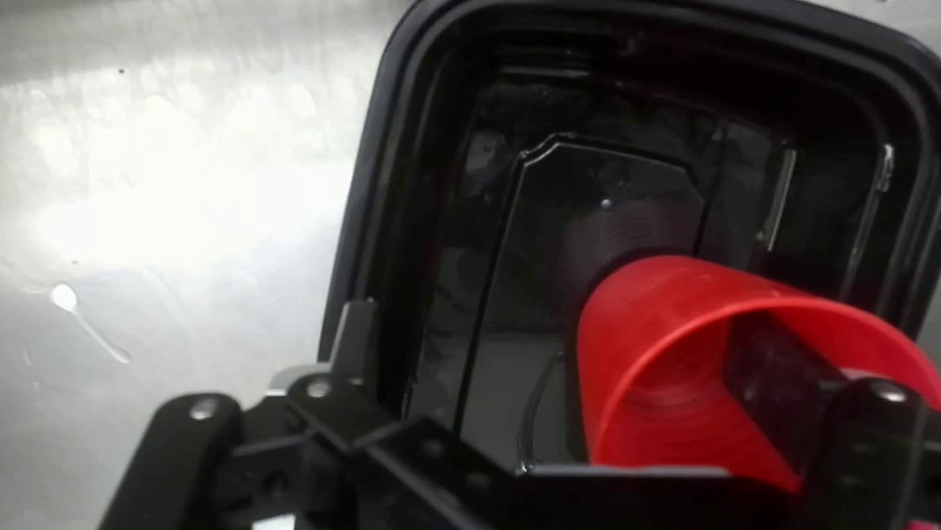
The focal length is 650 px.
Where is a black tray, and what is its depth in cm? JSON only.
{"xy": [624, 115], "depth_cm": 20.9}
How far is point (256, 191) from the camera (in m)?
0.237
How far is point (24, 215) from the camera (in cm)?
24.9
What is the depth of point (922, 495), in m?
0.115
